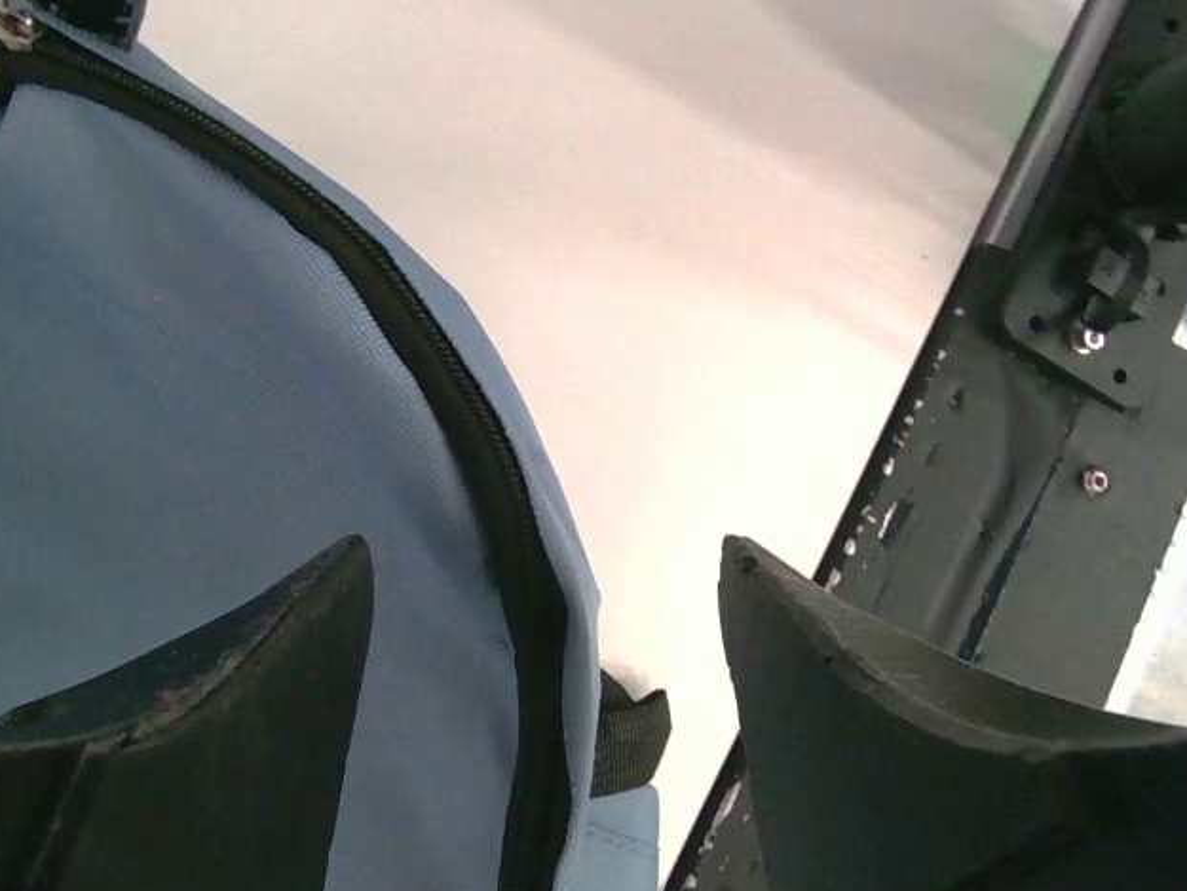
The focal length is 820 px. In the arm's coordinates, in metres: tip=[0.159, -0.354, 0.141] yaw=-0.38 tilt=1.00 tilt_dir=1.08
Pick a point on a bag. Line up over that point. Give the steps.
Bag: at (131, 399)
Where the gripper would land: (485, 552)
Gap right in the image ~ -0.094 m
Gap up in the image ~ 0.040 m
Image right, in the arm's axes = (cos(yaw), sin(yaw)) = (cos(-0.38), sin(-0.38)) = (0.929, -0.371)
Image up, in the arm's axes = (-sin(yaw), cos(yaw)) = (0.371, 0.929)
Move = gap right * image right + gap up * image up = -0.094 * (0.929, -0.371) + 0.040 * (0.371, 0.929) = (-0.072, 0.072) m
New position = tip + move = (0.159, -0.354) + (-0.072, 0.072) = (0.087, -0.282) m
Distance to move = sqrt((-0.072)**2 + 0.072**2) = 0.102 m
Already lined up (within 0.02 m)? 0.102 >= 0.02, so no
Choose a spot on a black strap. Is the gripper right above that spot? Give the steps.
Black strap: at (635, 720)
Where the gripper would land: (485, 552)
Gap right in the image ~ 0.050 m
Gap up in the image ~ -0.055 m
Image right, in the arm's axes = (cos(yaw), sin(yaw)) = (cos(-0.38), sin(-0.38)) = (0.929, -0.371)
Image up, in the arm's axes = (-sin(yaw), cos(yaw)) = (0.371, 0.929)
Move = gap right * image right + gap up * image up = 0.050 * (0.929, -0.371) + (-0.055) * (0.371, 0.929) = (0.026, -0.070) m
New position = tip + move = (0.159, -0.354) + (0.026, -0.070) = (0.185, -0.424) m
Distance to move = sqrt(0.026**2 + (-0.070)**2) = 0.075 m
Lined up (within 0.02 m)? 0.075 >= 0.02, so no
